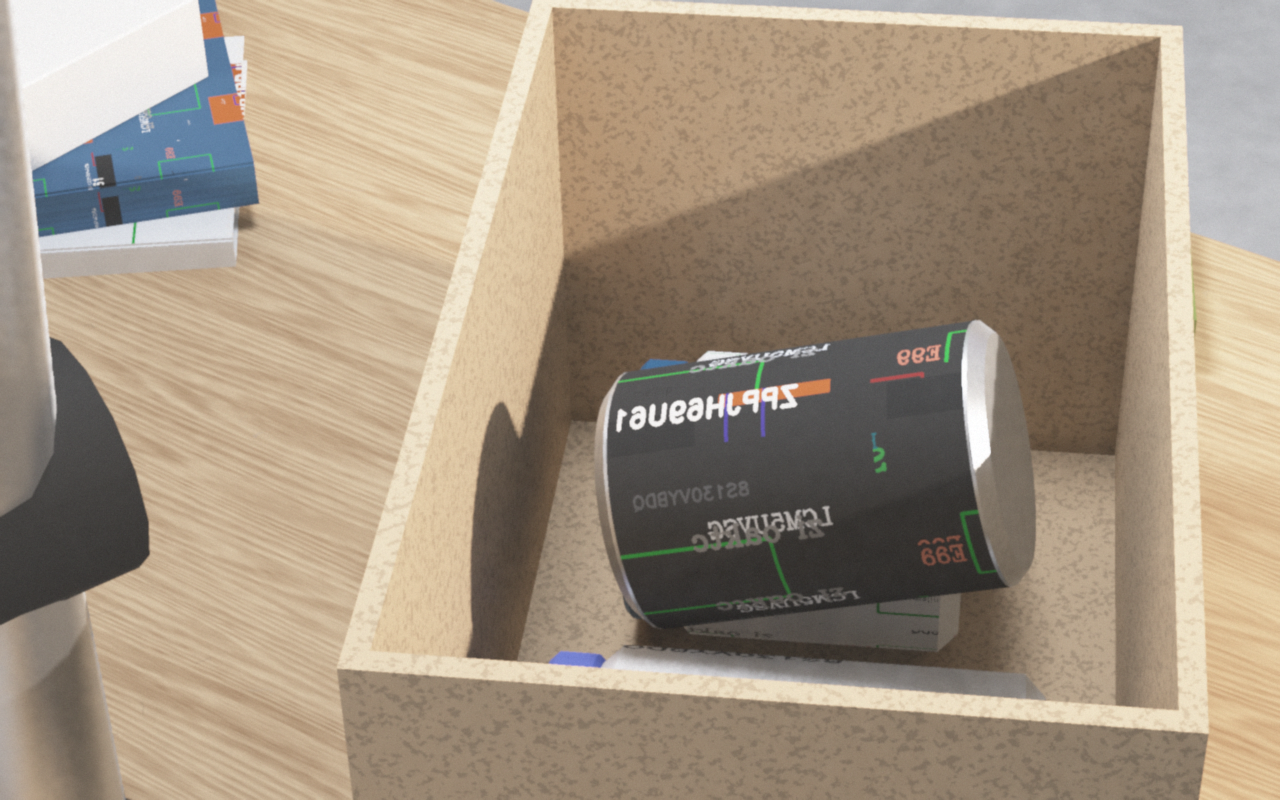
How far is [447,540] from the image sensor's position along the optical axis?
76.5 cm

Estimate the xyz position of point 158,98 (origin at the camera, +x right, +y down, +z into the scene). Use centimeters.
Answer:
(-18.5, -11.6, 110.3)

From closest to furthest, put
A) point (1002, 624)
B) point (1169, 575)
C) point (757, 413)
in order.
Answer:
point (1169, 575) < point (757, 413) < point (1002, 624)

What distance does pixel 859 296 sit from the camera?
37.27 inches

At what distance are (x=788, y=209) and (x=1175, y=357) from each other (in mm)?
207

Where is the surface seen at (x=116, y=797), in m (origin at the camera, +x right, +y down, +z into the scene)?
(-0.139, 0.106, 0.764)

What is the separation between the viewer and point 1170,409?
734mm

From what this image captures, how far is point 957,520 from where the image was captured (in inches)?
29.91

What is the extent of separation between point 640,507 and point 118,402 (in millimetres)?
298

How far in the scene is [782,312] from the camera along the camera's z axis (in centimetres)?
95.5

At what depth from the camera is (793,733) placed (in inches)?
26.03

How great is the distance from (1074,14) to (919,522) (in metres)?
2.10

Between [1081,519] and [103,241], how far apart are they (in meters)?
0.38

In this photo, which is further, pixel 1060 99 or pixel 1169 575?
pixel 1060 99

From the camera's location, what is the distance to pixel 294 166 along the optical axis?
1.13 meters

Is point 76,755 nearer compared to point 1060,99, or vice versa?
point 76,755

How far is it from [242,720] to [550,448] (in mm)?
138

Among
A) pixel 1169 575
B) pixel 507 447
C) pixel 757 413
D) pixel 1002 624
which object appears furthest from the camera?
pixel 1002 624

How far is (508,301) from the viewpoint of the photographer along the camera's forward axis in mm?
842

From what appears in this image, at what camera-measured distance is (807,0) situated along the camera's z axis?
2.82 metres

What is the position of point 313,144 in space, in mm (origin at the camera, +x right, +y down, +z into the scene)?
(-130, -101, 1137)

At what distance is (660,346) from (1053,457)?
13.9 cm

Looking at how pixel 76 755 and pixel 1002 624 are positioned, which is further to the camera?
pixel 1002 624
